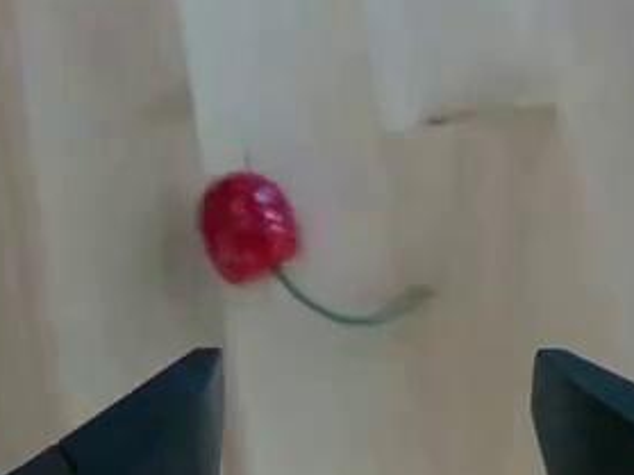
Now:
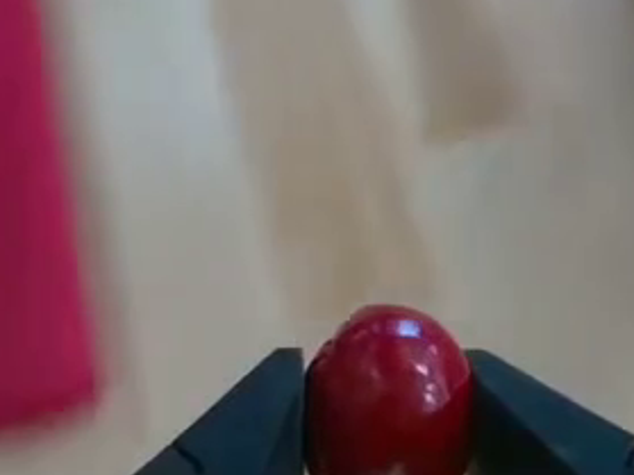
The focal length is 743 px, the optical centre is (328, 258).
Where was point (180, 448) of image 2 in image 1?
on the gripper
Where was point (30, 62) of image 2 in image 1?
out of view
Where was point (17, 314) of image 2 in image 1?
out of view
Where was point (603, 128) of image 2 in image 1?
out of view
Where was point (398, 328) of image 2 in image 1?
moved
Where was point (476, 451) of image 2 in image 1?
on the gripper
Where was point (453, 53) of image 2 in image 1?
out of view
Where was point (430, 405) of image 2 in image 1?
moved
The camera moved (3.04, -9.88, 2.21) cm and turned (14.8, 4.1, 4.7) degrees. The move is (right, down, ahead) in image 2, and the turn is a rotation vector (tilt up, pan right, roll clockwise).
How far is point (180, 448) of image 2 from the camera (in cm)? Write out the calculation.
Same point in image 1: it moves with the camera, so can't triangulate
Depth by eye ≈ 7.3 cm
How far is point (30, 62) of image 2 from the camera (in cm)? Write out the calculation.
Same point in image 1: out of view, so can't triangulate
Depth by eye ≈ 22.4 cm
